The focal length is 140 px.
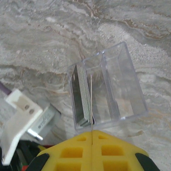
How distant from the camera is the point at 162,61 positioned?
227mm

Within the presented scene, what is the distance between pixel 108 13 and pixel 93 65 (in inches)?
4.86

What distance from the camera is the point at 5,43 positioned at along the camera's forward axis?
1.251 ft

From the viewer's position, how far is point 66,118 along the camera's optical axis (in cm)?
25.5

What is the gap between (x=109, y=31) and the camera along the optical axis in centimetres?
28.1

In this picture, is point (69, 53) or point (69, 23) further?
point (69, 23)

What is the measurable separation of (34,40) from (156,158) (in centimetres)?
34.8

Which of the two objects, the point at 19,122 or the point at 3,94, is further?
the point at 3,94

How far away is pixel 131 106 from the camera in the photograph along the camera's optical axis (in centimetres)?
22.3

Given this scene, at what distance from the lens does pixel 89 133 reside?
0.088 meters

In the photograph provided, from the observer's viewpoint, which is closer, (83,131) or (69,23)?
(83,131)

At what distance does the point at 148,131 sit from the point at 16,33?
1.275ft

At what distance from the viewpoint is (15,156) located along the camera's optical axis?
15.8 centimetres

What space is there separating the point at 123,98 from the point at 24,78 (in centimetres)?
22.3

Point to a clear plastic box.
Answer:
(129, 89)

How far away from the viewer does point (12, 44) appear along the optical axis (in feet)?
1.213

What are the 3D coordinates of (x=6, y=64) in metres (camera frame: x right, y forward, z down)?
(-0.198, 0.354, -0.053)

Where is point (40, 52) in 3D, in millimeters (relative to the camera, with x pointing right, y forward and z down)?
(-104, 327, -78)
